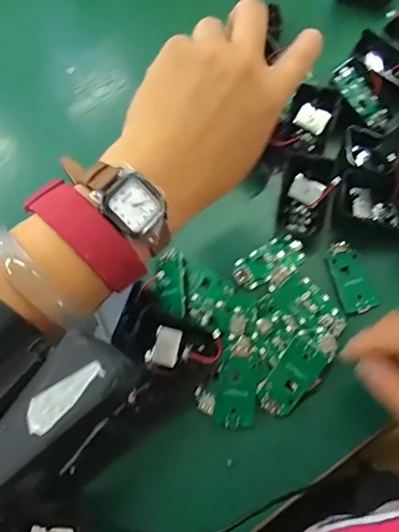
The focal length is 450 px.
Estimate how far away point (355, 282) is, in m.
0.383
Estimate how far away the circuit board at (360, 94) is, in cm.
42.5
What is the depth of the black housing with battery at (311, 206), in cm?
39.4
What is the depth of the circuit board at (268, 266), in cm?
39.4
